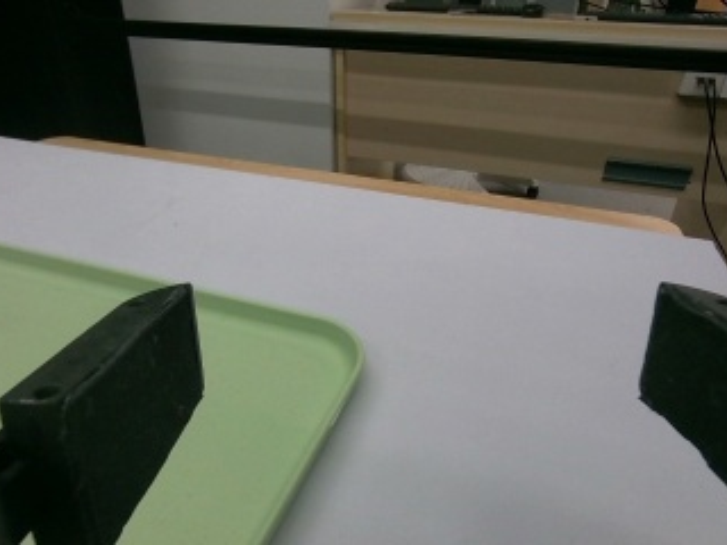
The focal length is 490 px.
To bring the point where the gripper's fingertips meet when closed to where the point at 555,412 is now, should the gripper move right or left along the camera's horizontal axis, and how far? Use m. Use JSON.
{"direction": "right", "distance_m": 0.074}

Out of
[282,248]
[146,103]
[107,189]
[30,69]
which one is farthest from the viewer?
[146,103]

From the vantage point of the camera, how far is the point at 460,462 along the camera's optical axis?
19.5 cm

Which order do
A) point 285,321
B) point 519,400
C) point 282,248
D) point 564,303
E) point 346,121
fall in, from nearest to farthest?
1. point 519,400
2. point 285,321
3. point 564,303
4. point 282,248
5. point 346,121

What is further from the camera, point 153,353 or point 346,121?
point 346,121

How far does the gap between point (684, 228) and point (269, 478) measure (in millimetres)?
1387

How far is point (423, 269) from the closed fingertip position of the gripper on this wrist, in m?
0.224

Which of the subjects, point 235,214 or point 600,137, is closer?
point 235,214

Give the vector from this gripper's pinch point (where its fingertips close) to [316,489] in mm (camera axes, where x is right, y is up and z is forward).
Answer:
(-30, -73, 72)

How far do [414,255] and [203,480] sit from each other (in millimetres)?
213

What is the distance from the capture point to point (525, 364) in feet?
0.813

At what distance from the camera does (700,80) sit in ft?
3.538

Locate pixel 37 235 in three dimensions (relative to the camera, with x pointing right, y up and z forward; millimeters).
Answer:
(-243, 28, 373)

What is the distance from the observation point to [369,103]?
140.8cm

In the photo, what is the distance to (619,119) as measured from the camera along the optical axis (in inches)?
46.88

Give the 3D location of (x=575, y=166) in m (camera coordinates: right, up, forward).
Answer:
(0.563, 0.280, 1.287)

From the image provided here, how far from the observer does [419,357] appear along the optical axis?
0.826ft

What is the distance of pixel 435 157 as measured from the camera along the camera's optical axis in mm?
1416

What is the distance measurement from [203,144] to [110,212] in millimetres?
1280

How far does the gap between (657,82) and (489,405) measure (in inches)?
47.48

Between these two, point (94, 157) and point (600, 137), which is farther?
point (600, 137)

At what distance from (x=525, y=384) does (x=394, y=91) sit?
1261 mm

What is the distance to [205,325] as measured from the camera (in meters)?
0.271

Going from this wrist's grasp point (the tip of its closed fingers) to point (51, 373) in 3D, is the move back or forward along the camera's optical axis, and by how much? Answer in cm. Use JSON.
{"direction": "back", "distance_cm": 4.9}

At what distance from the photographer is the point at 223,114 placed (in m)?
1.527

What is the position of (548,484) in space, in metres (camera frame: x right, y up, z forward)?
(0.071, -0.081, 0.185)

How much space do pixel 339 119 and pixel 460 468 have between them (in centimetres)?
137.6
